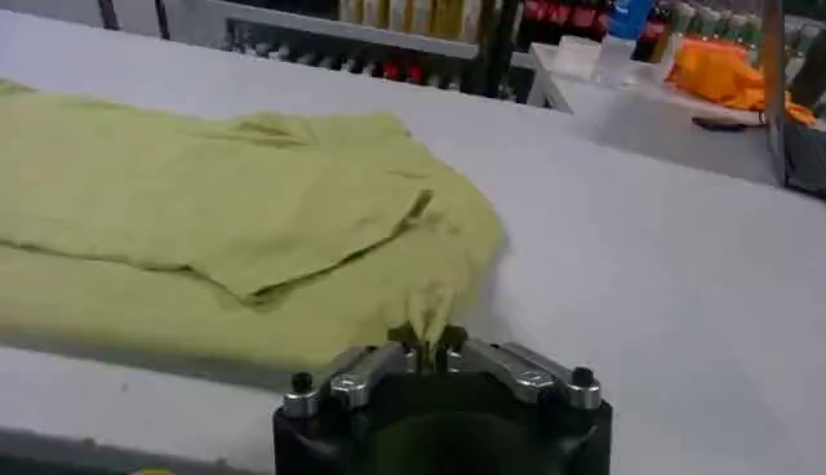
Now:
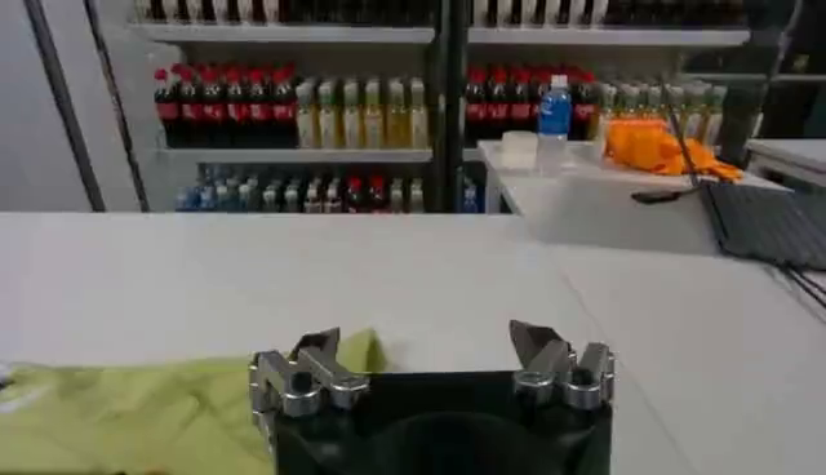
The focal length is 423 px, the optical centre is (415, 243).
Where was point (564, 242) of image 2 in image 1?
[617, 145]
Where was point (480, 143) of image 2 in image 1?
[534, 46]
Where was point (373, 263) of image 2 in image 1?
[414, 127]
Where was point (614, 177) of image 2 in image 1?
[676, 100]
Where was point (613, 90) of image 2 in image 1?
[692, 11]
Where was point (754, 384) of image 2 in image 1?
[804, 300]
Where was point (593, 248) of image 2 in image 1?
[646, 156]
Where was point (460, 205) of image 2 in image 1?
hidden
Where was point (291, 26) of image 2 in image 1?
out of view
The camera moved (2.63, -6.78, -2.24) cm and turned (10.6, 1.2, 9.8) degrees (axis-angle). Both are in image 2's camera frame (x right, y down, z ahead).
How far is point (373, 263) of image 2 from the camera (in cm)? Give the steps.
Same point in image 1: (414, 127)
Lens distortion: small
Corrected for the turn = (414, 127) rotated by (-10.6, -1.2, -9.8) degrees = (393, 210)
Shift in y = 210 - 263 = -53 px
Pixels from centre = 210 - 243 = -33 px
Depth = (focal length * move down - pixels from centre * move ahead) / shift = (423 * (-6.78) - (-33) * (-2.24)) / (-53) = (-2867.94 - 73.92) / (-53) = -2941.86 / (-53) = 55.5 cm
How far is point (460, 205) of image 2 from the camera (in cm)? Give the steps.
Same point in image 1: hidden, so can't triangulate
Depth: about 136.0 cm
